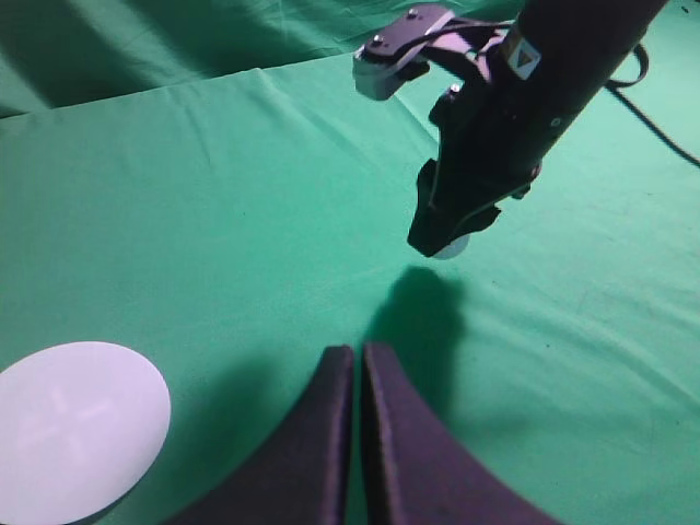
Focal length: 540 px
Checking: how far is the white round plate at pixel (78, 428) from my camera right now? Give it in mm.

About 307 mm

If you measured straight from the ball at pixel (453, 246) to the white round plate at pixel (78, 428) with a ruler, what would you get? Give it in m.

About 0.249 m

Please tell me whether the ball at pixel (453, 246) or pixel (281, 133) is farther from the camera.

Pixel (281, 133)

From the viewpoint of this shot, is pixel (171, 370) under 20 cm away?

No

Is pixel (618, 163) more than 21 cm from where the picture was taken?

Yes

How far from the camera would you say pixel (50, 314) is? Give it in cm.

About 36.7 cm

